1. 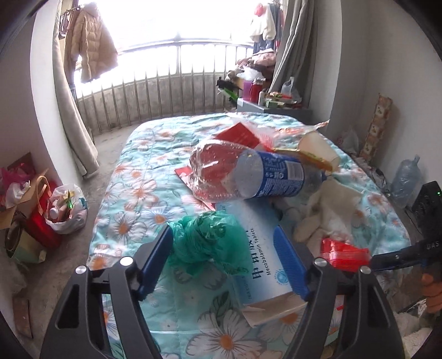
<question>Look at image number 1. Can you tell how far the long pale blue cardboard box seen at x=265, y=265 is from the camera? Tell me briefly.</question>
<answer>It's about 5.8 inches away.</answer>
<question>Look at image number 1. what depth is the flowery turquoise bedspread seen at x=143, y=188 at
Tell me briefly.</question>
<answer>Close to 10.6 inches.</answer>
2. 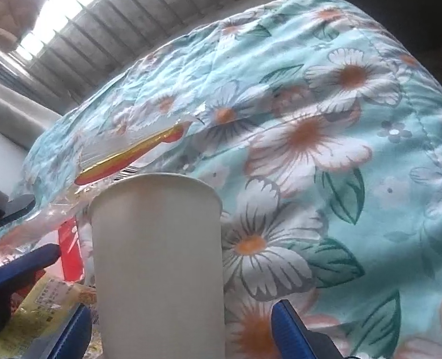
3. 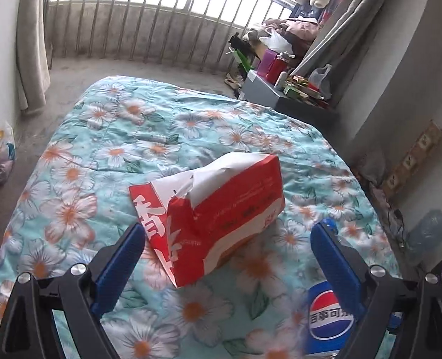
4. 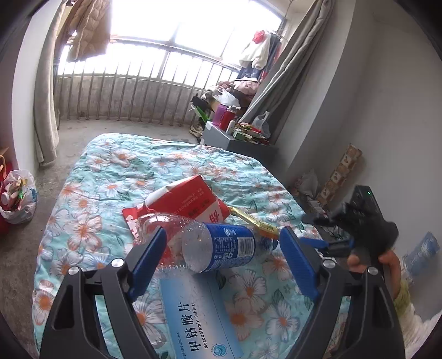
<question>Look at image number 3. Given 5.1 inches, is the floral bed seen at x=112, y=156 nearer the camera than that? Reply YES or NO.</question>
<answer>NO</answer>
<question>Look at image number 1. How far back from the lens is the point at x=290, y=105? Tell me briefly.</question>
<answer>Close to 45.3 inches.</answer>
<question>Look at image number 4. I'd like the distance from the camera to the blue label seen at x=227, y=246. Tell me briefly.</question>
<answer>7.1 inches or so.</answer>
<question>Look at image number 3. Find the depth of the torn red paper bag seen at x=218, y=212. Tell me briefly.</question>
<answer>Roughly 6.9 inches from the viewpoint.</answer>
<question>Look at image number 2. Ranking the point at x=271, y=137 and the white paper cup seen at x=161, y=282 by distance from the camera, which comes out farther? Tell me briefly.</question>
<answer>That's the point at x=271, y=137.</answer>
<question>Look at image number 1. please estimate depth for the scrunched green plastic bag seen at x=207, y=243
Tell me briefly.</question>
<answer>Its depth is about 5.1 inches.</answer>
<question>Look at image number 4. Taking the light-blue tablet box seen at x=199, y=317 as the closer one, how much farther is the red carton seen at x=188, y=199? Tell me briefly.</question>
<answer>I'd say 4.1 inches.</answer>
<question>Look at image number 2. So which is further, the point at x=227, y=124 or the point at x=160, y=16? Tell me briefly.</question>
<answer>The point at x=160, y=16 is further away.</answer>
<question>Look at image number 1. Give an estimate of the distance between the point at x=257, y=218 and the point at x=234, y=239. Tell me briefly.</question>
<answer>~3.3 inches</answer>
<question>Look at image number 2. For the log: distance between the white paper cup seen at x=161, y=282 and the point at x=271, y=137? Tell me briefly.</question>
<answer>4.6 inches or so.</answer>
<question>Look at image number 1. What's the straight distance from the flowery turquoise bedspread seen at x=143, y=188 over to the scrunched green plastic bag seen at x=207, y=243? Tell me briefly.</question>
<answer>Around 7.4 inches.</answer>
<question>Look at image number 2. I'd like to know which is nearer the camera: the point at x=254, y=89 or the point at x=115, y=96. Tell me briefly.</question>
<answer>The point at x=254, y=89 is closer to the camera.</answer>
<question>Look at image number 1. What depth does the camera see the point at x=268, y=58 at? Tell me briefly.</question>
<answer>Close to 51.6 inches.</answer>
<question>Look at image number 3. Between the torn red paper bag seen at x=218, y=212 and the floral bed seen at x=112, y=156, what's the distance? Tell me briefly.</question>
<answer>It comes to 7.2 inches.</answer>
